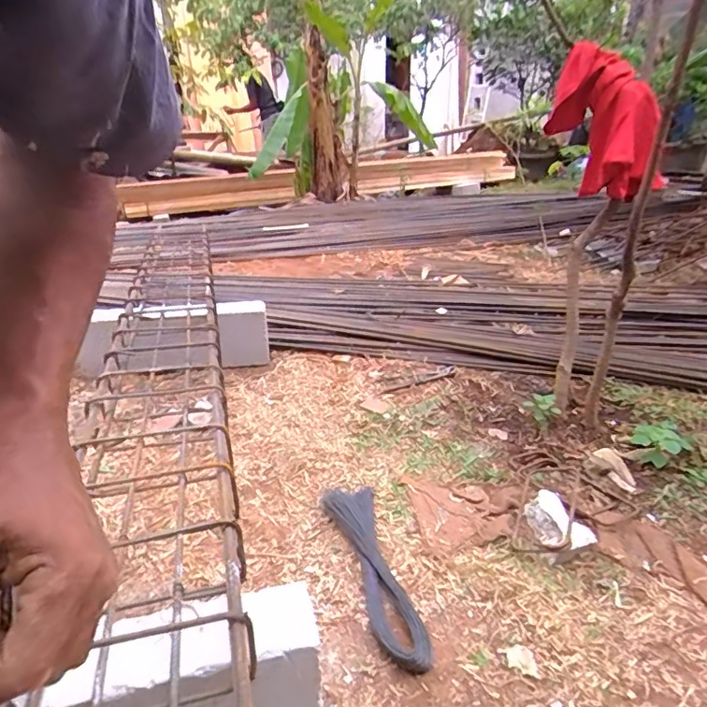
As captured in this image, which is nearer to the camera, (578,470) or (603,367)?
(578,470)

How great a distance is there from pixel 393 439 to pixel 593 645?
65.4 cm

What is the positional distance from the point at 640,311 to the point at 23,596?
2248 mm

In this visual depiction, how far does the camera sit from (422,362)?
1.675 metres

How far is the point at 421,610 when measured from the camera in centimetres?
90.5

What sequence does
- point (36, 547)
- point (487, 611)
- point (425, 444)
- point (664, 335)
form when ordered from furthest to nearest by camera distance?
point (664, 335), point (425, 444), point (487, 611), point (36, 547)

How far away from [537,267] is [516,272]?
93 millimetres

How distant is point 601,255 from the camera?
2390mm

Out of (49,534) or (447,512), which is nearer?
(49,534)

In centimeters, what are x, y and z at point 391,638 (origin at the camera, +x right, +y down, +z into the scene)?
(6.0, 45.4, 85.2)

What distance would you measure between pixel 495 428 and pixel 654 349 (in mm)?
805

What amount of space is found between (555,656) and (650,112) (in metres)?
1.120

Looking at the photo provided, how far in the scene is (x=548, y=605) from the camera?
900mm

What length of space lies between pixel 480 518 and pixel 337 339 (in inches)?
35.64

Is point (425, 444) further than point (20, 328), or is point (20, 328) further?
point (425, 444)

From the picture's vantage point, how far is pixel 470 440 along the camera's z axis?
1.358 metres

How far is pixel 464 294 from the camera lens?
2183 millimetres

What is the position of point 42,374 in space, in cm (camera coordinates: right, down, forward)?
(-16.7, 1.1, 28.7)

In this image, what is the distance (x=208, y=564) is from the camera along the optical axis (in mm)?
997

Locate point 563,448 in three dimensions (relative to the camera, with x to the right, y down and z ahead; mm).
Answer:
(518, 234, 1320)

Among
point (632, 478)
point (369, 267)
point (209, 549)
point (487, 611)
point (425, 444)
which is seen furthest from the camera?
point (369, 267)

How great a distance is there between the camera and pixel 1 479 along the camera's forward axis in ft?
0.806

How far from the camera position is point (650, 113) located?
3.820ft
